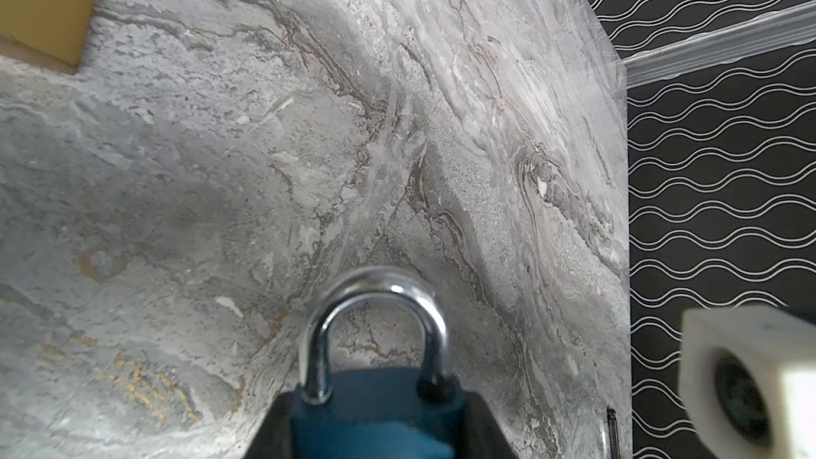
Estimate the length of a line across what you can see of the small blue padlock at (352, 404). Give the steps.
Physical size ≈ 3.6 cm
Edge pixels: (292, 402), (463, 409)
Apparent size = √((463 − 292)² + (409 − 402)²) = 171 px
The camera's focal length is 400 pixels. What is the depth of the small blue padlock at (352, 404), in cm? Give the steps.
Distance = focal length × physical size ÷ apparent size = 400 × 3.6 ÷ 171 = 8.4 cm
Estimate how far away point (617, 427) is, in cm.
48.0
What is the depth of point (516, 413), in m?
0.329
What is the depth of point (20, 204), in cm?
12.8
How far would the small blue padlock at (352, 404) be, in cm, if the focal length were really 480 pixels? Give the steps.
Distance = focal length × physical size ÷ apparent size = 480 × 3.6 ÷ 171 = 10.1 cm
